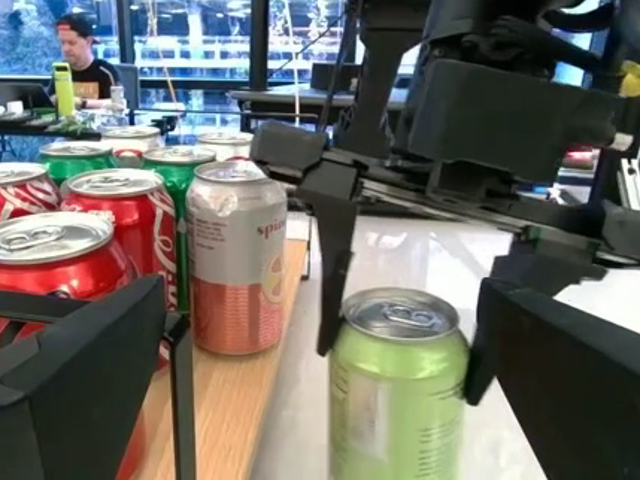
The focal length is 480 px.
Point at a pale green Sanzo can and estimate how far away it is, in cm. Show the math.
Location: (399, 354)
Opposite edges: (330, 383), (461, 383)
Span in the image = 461 − 330 = 131 px
Real span ≈ 5.8 cm
Depth = focal length × real span / span in the image = 480 × 5.8 / 131 = 21.3 cm
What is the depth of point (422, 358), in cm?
20.9
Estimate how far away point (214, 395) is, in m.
0.293
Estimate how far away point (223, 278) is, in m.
0.312
